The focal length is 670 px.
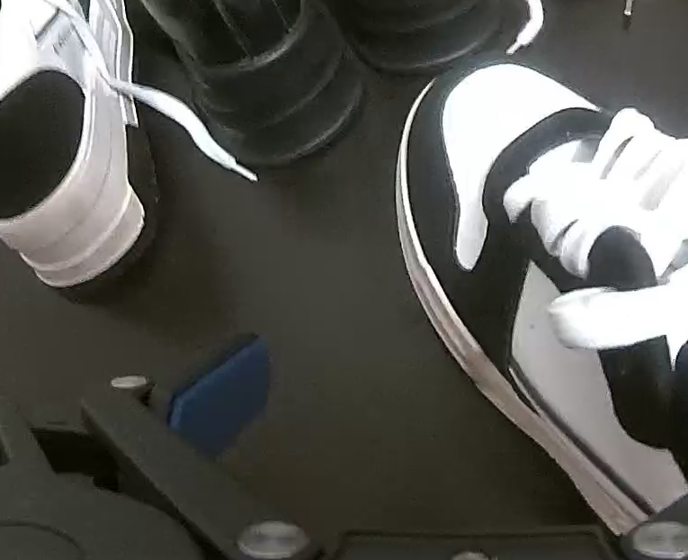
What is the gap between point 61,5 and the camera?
0.30 m

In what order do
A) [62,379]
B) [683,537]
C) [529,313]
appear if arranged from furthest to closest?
[62,379]
[529,313]
[683,537]

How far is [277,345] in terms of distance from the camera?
1.032 ft

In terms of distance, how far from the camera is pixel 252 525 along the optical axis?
0.228ft

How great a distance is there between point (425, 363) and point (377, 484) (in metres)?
0.06

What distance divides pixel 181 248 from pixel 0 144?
0.381ft

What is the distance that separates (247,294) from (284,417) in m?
0.06

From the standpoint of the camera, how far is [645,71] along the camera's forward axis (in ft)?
1.03

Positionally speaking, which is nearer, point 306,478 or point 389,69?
point 306,478

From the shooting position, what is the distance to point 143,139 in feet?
1.21

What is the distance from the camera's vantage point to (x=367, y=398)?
11.56 inches

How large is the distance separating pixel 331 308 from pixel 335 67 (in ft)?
0.40

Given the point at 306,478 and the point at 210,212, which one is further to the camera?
the point at 210,212

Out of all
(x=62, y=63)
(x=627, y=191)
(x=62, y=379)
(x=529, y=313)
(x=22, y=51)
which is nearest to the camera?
(x=627, y=191)

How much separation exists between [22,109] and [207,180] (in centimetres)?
12.1

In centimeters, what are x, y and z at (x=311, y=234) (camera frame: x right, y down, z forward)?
(-1.6, -2.2, 33.2)

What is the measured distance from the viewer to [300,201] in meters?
0.34

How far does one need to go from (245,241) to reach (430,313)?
0.378 feet

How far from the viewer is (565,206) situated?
16.8cm

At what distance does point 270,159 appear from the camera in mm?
345

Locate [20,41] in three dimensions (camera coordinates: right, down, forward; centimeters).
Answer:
(-14.7, -9.7, 25.9)

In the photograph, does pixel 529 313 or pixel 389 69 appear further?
pixel 389 69

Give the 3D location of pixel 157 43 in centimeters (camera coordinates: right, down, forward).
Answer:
(-12.5, -14.6, 40.4)
